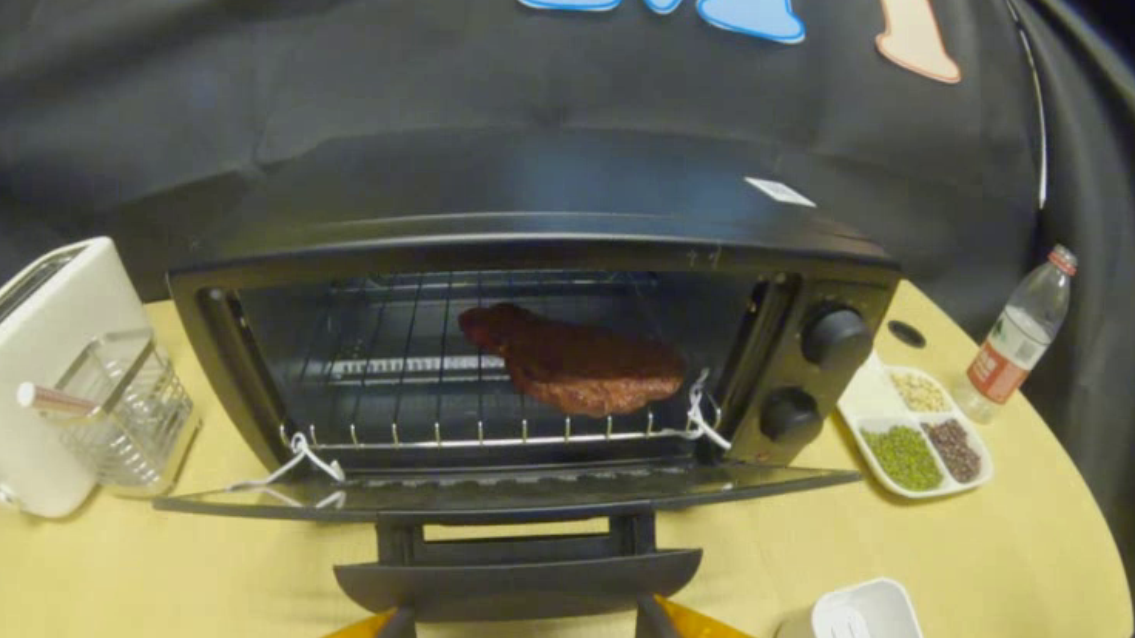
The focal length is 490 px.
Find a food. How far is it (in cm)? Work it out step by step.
Pixel: (585, 369)
Endpoints: (470, 340), (671, 392)
Span in the image = sqrt((671 - 470)^2 + (392 - 340)^2) = 208 px
Actual span: about 11.3 cm
Distance from the camera = focal length * actual span / span in the image = 490 * 11.3 / 208 = 26.6 cm
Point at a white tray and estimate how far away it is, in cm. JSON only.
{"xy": [873, 407], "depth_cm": 32.0}
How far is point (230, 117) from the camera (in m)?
0.400
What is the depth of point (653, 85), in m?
0.439
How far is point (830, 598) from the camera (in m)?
0.188
